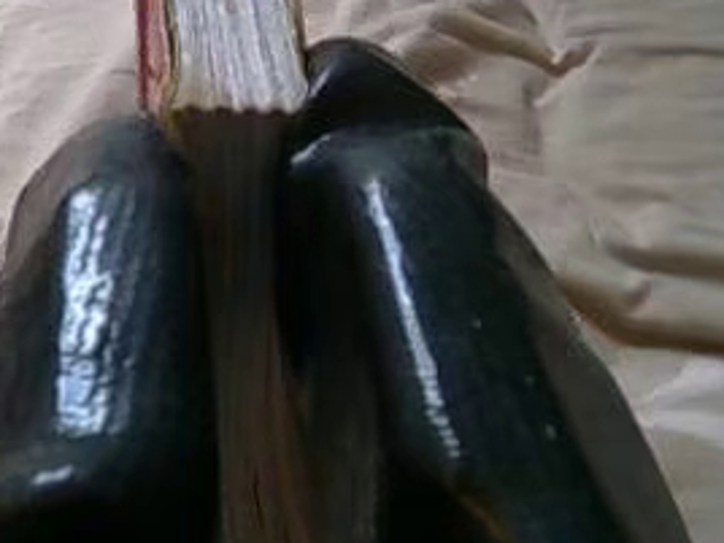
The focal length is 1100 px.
**Question:** Report the depth value at the point at column 657, row 44. Answer in millimetres.
**Answer:** 538 millimetres.

**Question:** Now determine: the point at column 252, row 166 or the point at column 614, row 260, which is farther from the camera?
**Answer:** The point at column 614, row 260.

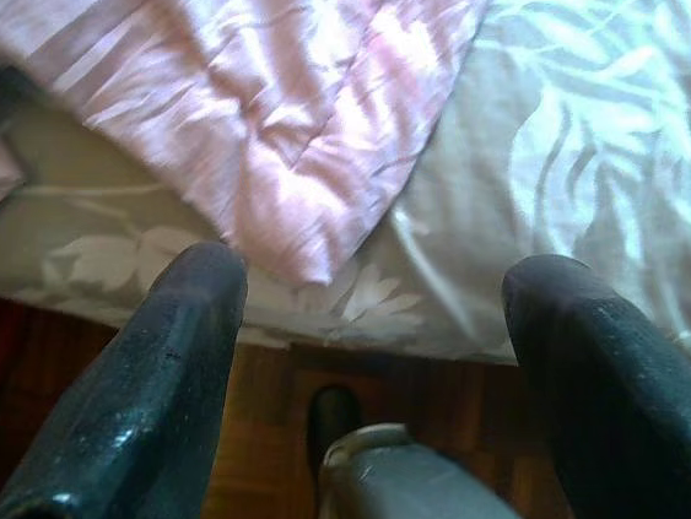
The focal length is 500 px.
**Question:** Report the depth value at the point at column 214, row 206. Answer in millimetres.
**Answer:** 228 millimetres.

**Question:** Now determine: the point at column 258, row 49 or the point at column 313, row 308, which is farther from the camera?
**Answer:** The point at column 313, row 308.

